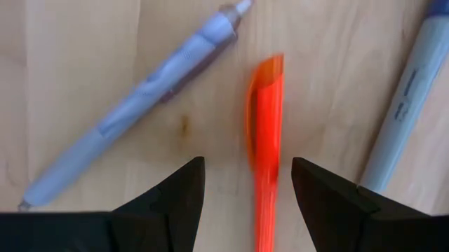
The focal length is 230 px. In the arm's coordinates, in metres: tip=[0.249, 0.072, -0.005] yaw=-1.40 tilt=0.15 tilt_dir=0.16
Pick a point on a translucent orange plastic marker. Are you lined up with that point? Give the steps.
Translucent orange plastic marker: at (266, 141)
Spot straight below the gripper: (246, 161)
Offset right in the image ≈ 0.009 m
Offset up in the image ≈ 0.012 m
Image right, in the arm's axes = (cos(yaw), sin(yaw)) = (cos(-1.40), sin(-1.40)) = (0.170, -0.985)
Image up, in the arm's axes = (-sin(yaw), cos(yaw)) = (0.985, 0.170)
Move = offset right * image right + offset up * image up = 0.009 * (0.170, -0.985) + 0.012 * (0.985, 0.170) = (0.013, -0.007) m
Goal = tip + move = (0.249, 0.072) + (0.013, -0.007) = (0.262, 0.065) m
Length of the move = sqrt(0.013^2 + (-0.007)^2) = 0.015 m
Lined up (within 0.02 m)? 0.015 < 0.02, so yes
